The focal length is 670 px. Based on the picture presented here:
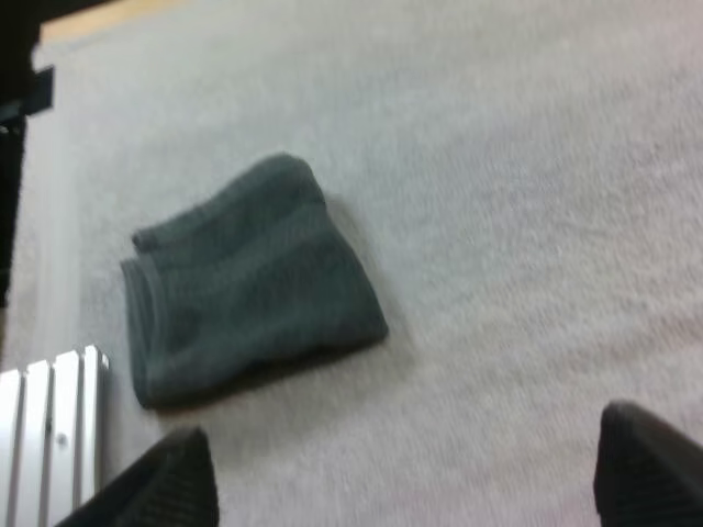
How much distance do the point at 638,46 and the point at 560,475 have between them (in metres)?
0.330

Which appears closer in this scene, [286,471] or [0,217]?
[286,471]

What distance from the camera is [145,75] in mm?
604

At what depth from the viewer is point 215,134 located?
53.8 centimetres

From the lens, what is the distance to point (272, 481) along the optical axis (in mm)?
355

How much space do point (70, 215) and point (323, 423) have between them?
0.283 meters

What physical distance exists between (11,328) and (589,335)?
1.240 feet

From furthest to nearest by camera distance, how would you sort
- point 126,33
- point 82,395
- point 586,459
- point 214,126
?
point 126,33 → point 214,126 → point 82,395 → point 586,459

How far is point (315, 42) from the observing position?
58.1cm

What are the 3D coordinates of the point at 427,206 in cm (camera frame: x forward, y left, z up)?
(44.6, -4.2, 4.6)

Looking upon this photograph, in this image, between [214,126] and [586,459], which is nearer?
[586,459]

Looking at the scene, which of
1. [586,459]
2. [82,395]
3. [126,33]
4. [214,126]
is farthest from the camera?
[126,33]

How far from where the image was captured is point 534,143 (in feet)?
1.506

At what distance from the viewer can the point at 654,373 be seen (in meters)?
0.344

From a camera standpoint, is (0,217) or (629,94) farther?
(0,217)

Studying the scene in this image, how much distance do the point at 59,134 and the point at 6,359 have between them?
0.222 metres

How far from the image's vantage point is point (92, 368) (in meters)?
0.413

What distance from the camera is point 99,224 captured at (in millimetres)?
506

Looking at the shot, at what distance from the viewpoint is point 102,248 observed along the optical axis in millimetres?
490

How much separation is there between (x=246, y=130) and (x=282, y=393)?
0.240 m

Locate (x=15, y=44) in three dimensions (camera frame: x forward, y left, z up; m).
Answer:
(0.682, 0.355, 0.235)

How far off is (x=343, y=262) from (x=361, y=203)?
0.227 feet

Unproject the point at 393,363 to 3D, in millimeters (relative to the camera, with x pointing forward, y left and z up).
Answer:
(381, -16, -50)
